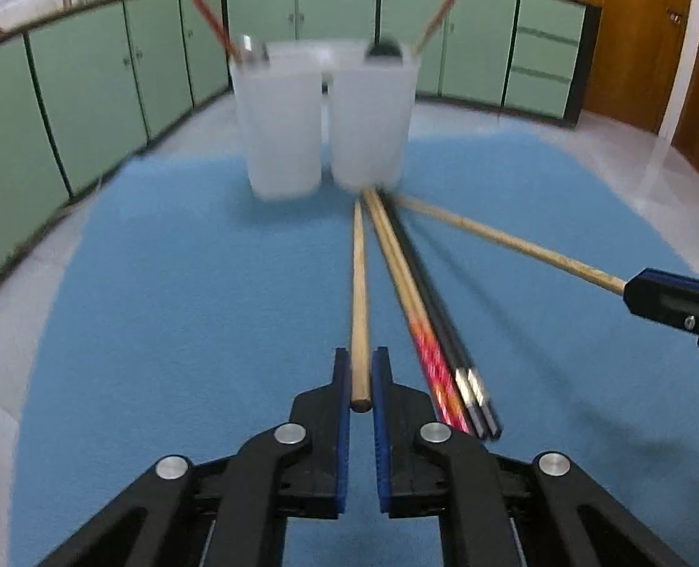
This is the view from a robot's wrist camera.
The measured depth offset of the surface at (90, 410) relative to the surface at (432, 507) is 4.6 in.
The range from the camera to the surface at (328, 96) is 10.8 in.
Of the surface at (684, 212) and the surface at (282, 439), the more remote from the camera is the surface at (684, 212).
